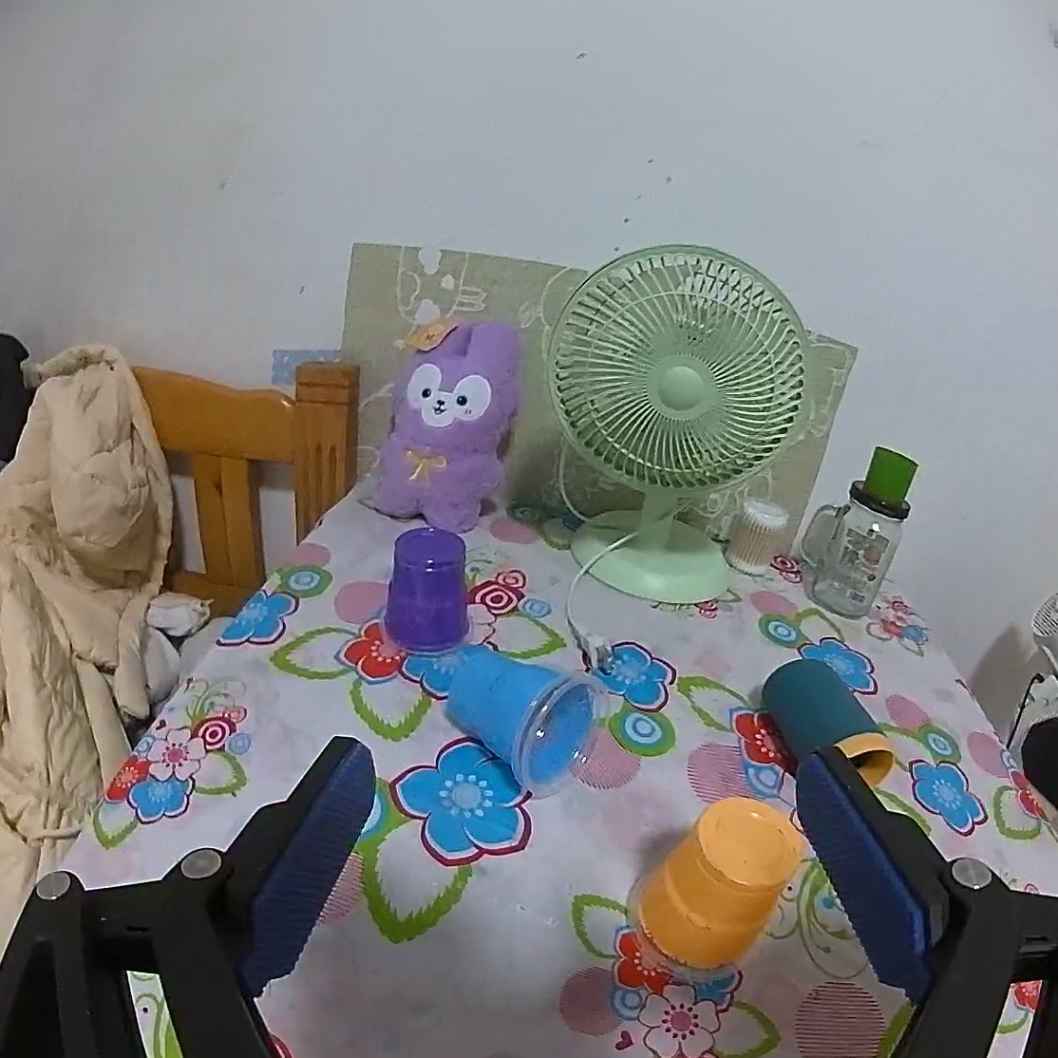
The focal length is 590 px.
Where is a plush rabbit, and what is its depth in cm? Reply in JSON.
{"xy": [456, 390], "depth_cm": 56.7}
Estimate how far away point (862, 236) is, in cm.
53.2
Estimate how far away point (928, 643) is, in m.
0.600
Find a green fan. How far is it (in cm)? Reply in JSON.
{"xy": [677, 356], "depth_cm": 41.9}
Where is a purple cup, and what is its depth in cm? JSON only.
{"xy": [424, 604], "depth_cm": 41.2}
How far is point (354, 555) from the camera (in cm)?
53.3
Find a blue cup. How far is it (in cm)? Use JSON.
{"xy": [535, 716], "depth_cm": 30.8}
